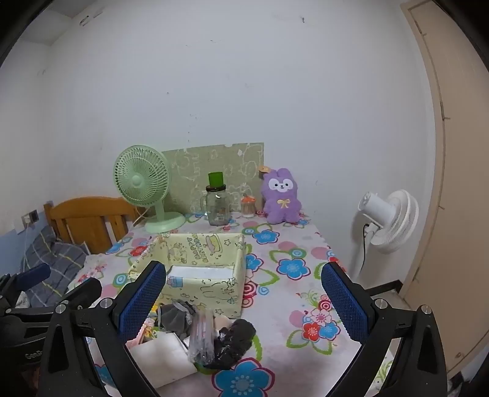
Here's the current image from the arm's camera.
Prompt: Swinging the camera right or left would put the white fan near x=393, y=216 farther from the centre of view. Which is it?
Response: Left.

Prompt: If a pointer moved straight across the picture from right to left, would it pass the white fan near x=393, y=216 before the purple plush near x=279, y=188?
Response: Yes.

